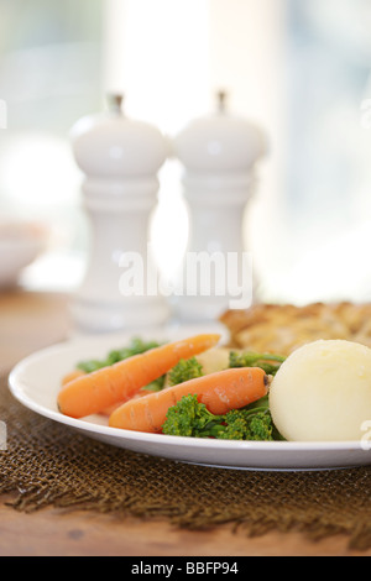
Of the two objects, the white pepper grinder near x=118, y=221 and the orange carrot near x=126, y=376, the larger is the white pepper grinder.
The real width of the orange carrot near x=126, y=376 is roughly 1.8 centimeters.
